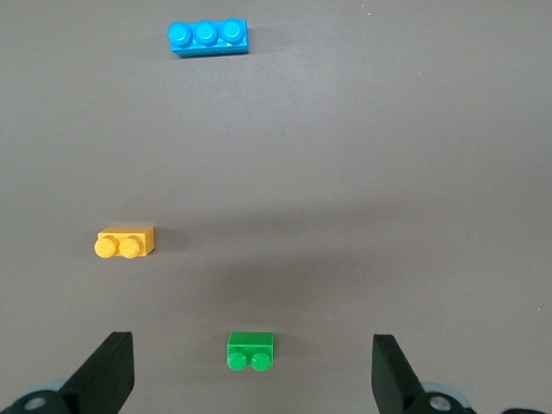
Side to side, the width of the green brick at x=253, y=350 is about 6.4 cm.
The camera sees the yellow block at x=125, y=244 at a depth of 52.0 cm.
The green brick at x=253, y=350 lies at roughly 55.1 cm from the camera.
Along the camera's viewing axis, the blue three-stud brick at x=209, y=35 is 48.6 cm out.
